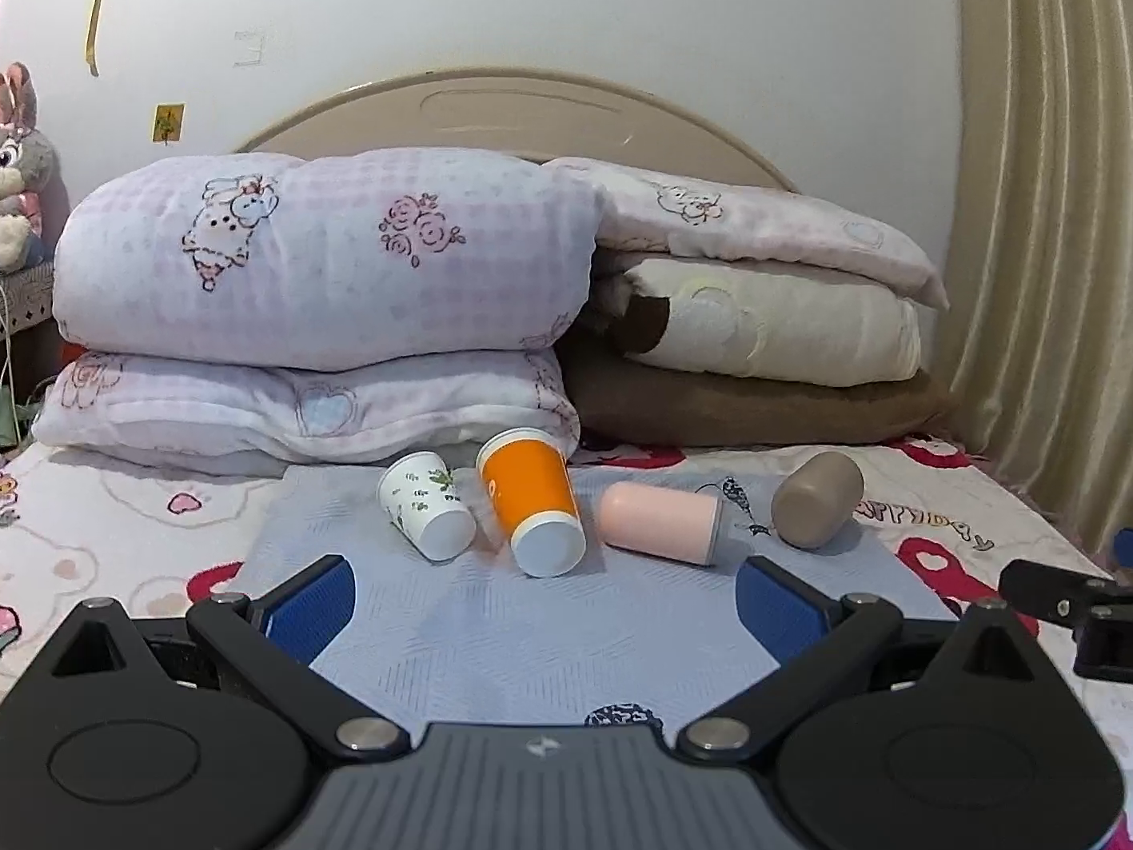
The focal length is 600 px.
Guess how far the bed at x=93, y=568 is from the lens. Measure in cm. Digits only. 42
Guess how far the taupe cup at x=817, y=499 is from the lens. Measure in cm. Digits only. 52
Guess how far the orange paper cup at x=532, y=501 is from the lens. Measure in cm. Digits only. 49
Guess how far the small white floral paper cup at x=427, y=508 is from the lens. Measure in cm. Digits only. 48
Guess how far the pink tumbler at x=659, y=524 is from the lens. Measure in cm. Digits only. 50
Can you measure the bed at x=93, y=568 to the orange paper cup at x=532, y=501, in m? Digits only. 0.41
